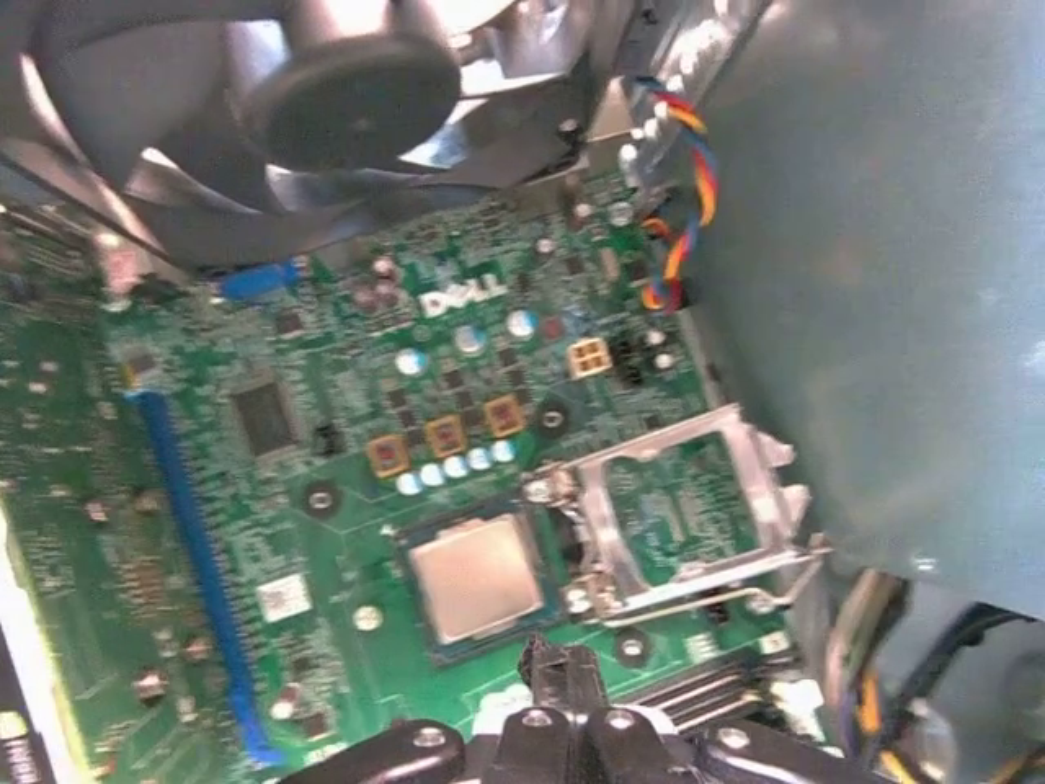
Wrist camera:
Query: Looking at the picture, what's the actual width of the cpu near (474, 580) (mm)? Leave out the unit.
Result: 35
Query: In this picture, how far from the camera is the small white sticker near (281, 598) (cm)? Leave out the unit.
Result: 19.5
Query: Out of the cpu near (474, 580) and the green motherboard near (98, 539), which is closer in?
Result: green motherboard
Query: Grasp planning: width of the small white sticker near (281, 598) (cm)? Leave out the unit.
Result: 1.5
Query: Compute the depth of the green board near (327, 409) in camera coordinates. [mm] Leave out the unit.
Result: 200
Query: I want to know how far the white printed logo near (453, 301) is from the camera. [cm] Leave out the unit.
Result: 20.6
